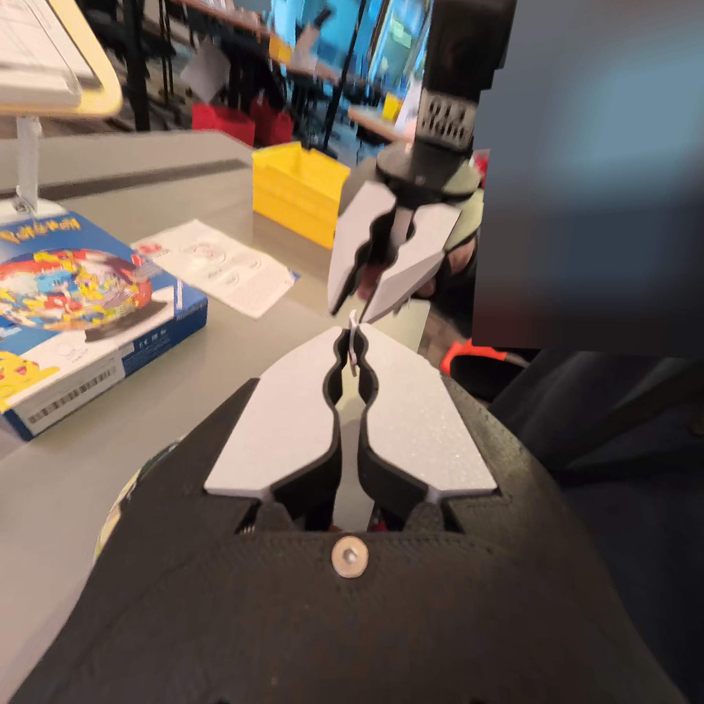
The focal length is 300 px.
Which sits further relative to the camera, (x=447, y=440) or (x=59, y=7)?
(x=59, y=7)

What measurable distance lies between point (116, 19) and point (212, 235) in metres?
3.174

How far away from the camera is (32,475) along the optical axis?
222mm

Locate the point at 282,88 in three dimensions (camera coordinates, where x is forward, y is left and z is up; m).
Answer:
(3.085, 0.730, 2.752)

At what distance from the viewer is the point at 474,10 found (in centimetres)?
14.3

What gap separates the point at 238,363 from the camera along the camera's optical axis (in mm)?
357

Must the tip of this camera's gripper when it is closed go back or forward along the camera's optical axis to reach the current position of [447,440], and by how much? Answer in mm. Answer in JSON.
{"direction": "back", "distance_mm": 69}

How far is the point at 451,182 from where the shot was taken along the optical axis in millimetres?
197

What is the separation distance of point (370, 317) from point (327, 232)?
0.508 meters

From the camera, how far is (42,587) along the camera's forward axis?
0.617 feet

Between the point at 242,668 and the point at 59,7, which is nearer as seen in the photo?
the point at 242,668

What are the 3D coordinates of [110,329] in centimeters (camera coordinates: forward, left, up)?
(27.2, 22.2, 2.1)

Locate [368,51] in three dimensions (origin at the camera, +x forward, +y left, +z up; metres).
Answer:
(4.037, -0.223, 4.107)

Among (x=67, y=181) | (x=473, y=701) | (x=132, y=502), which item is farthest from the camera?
(x=67, y=181)

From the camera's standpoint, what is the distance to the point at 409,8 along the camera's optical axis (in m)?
4.069

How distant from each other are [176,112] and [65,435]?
3.720m

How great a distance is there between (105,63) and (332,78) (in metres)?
3.652

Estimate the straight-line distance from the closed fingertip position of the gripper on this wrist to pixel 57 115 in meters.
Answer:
0.400

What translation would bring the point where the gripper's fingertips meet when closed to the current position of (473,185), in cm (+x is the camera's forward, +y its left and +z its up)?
(5.4, -8.1, 10.1)

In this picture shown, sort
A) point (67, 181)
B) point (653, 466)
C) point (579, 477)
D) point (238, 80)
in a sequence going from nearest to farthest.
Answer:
point (653, 466) → point (579, 477) → point (67, 181) → point (238, 80)

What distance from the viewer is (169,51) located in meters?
2.266

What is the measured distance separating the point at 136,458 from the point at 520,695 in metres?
0.304

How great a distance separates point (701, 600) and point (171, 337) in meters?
0.429

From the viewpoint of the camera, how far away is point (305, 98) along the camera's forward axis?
362.7 cm

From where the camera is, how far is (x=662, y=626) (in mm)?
147

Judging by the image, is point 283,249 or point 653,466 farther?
point 283,249

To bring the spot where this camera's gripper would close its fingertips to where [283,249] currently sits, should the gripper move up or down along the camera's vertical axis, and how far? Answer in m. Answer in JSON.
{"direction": "up", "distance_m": 0.186}
